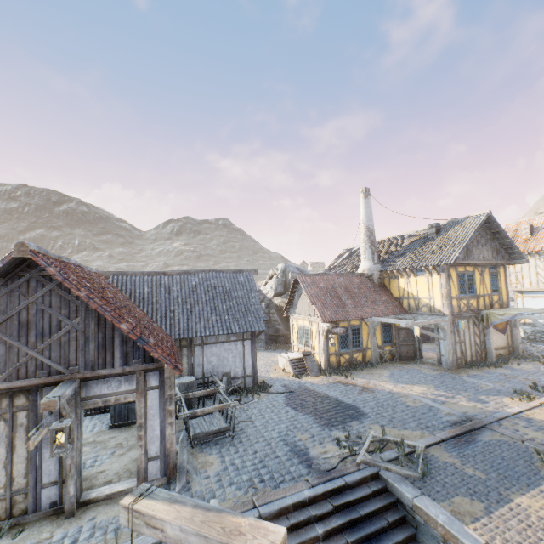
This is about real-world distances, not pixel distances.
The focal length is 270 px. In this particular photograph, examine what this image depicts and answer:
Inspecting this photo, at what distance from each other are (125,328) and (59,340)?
5.17ft

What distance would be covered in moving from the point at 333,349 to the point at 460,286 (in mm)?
8258

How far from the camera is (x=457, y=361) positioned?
50.0ft

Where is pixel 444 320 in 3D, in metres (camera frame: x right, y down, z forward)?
(9.63, 2.72, 15.15)

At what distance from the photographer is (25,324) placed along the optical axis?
238 inches

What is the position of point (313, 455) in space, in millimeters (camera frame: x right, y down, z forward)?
(1202, 5343, 7934)

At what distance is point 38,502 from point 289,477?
18.8 feet

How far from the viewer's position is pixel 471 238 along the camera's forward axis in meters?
15.1

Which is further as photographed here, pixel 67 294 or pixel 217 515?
pixel 67 294

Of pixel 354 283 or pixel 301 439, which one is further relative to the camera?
pixel 354 283

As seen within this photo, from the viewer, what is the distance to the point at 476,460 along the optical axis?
744 centimetres

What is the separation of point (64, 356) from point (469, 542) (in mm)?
9105

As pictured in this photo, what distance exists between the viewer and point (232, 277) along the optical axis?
14.9 meters

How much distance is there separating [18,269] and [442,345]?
61.5 ft

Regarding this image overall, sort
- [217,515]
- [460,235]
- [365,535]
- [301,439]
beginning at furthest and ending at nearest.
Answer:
[460,235] → [301,439] → [365,535] → [217,515]

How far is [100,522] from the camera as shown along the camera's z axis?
5.89m

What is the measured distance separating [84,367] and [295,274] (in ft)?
42.0

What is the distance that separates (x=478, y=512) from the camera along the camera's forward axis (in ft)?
18.9

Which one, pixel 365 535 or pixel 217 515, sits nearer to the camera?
pixel 217 515

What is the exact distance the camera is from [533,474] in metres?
6.79

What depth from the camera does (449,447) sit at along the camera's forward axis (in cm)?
806

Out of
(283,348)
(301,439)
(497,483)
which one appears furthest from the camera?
(283,348)

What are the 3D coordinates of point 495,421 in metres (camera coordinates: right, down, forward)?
(7.70, 5.13, 9.35)
